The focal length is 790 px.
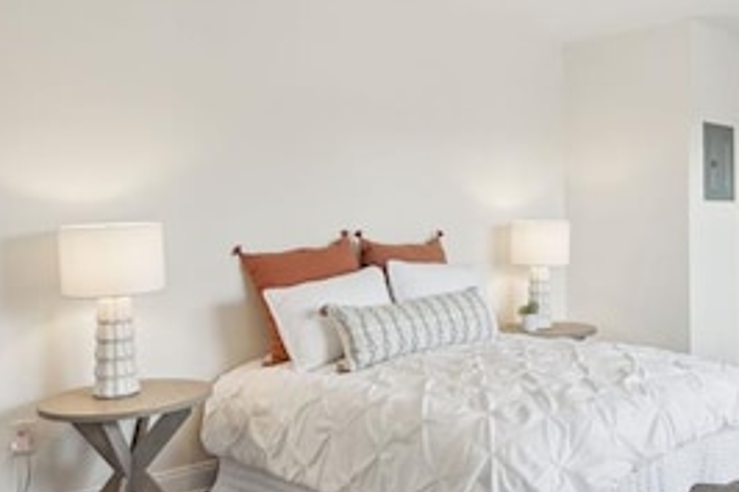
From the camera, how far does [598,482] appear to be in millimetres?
2296

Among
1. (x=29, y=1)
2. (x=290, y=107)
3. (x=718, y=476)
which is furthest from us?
(x=290, y=107)

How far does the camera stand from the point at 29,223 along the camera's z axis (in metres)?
3.46

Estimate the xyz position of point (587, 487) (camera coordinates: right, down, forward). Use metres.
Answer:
(0.65, 0.71, 2.27)

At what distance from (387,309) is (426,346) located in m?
0.23

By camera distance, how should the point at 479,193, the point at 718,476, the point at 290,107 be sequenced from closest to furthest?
the point at 718,476, the point at 290,107, the point at 479,193

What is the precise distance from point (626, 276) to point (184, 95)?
283cm

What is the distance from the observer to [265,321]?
3.97m

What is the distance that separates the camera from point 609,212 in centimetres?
498

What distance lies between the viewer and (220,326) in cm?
390

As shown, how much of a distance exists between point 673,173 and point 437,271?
1.68 m

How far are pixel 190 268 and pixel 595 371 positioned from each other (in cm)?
193

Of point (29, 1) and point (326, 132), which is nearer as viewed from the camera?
point (29, 1)

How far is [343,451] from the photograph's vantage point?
2778 millimetres

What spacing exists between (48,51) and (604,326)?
3477mm

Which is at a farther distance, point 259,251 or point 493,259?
point 493,259

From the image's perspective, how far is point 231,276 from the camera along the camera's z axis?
394cm

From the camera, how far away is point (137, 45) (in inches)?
145

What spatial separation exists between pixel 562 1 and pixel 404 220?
1530 mm

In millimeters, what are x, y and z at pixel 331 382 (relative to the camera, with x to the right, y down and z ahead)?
(-119, 519, 3102)

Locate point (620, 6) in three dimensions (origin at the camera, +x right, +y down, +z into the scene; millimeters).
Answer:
(1456, -1375, 4349)

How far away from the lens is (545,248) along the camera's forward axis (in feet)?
15.1
